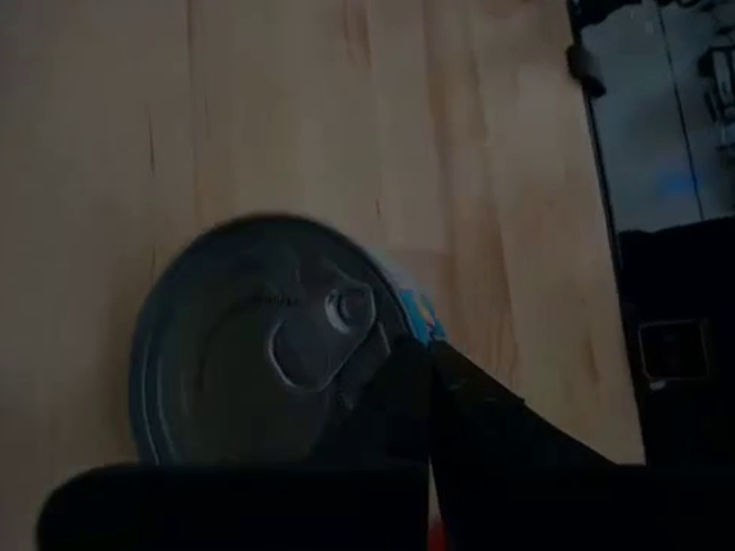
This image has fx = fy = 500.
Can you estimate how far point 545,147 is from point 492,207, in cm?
Around 9.4 cm.
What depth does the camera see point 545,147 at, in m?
Depth: 0.352 m.
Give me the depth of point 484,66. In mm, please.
Around 319 mm.
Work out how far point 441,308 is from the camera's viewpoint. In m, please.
Roughly 0.249 m from the viewpoint.
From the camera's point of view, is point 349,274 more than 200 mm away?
no
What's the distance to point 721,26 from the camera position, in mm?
Around 3951 mm.
